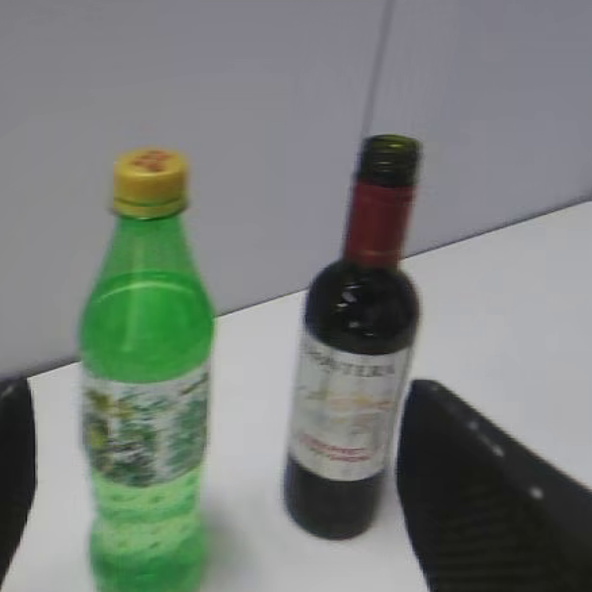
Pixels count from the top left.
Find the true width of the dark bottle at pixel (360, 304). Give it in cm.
~5.1 centimeters

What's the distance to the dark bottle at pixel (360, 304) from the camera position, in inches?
~12.4 inches

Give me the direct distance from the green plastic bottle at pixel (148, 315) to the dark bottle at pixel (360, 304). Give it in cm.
~11.1 centimeters

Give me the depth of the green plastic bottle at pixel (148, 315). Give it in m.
~0.259 meters

